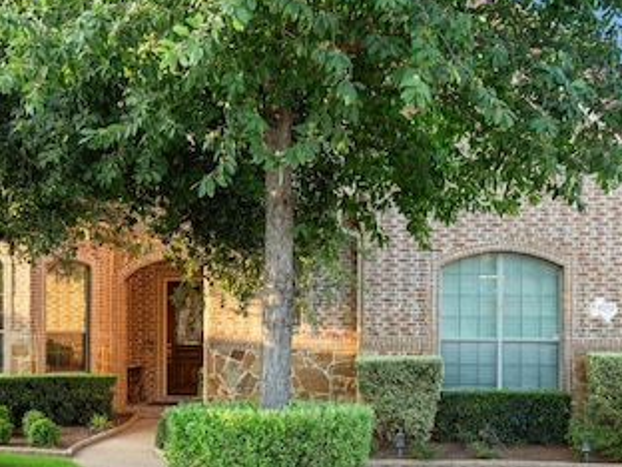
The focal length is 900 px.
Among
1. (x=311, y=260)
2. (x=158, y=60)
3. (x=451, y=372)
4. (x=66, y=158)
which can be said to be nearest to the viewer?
(x=158, y=60)

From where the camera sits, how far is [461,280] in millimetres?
14047

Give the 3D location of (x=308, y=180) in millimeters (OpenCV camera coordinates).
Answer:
(-43, -605, 10519)

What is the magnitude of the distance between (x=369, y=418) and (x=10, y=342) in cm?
963

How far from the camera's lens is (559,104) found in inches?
299

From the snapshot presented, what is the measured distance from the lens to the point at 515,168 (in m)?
8.63

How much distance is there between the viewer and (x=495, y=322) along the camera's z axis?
45.9ft

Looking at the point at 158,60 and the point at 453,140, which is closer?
the point at 158,60

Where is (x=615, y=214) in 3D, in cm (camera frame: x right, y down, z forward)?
(458, -27, 1397)

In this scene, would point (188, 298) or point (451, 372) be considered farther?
point (188, 298)

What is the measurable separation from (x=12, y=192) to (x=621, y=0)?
20.2 feet

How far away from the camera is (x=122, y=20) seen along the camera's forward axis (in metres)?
6.87

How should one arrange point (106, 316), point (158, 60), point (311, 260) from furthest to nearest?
point (106, 316) > point (311, 260) > point (158, 60)

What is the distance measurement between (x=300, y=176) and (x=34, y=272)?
741cm

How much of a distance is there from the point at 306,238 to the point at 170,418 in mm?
3318

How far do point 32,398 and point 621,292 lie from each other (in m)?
9.41

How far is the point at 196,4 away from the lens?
6725 millimetres

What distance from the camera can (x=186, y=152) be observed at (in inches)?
386

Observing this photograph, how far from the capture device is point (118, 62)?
7.52 m

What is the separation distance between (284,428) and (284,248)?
176 centimetres

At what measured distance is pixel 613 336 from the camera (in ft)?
45.1

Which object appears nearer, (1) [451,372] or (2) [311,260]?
(2) [311,260]

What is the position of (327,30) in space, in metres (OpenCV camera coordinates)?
(0.12, -1.58, 7.21)
